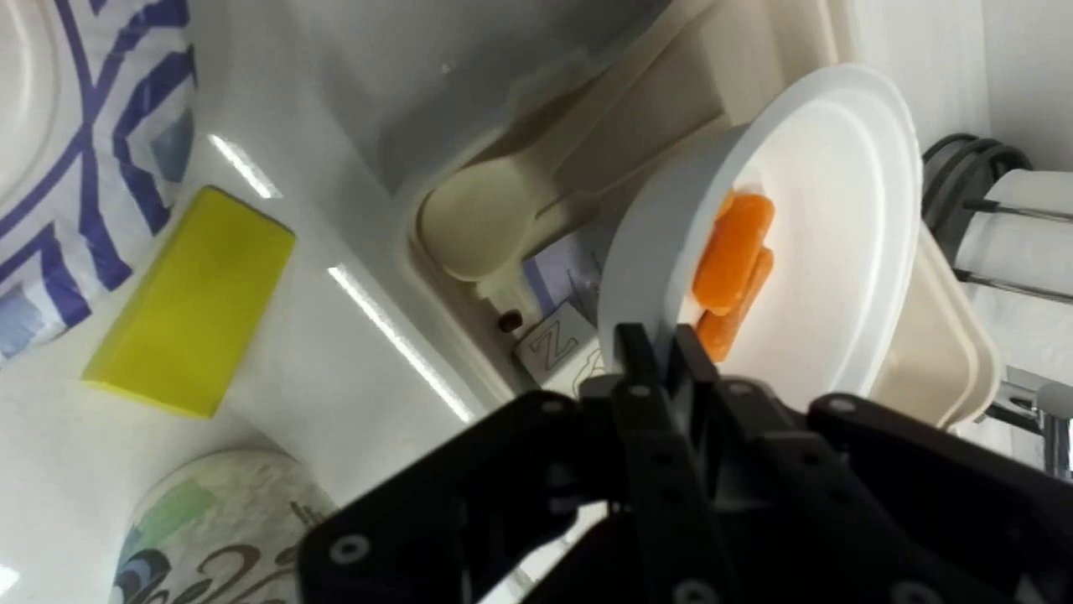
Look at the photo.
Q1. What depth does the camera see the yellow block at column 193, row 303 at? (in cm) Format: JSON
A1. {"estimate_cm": 17.0}

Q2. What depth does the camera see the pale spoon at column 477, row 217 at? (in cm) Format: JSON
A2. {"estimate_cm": 21.6}

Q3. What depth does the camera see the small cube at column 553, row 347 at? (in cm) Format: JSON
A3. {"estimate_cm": 24.2}

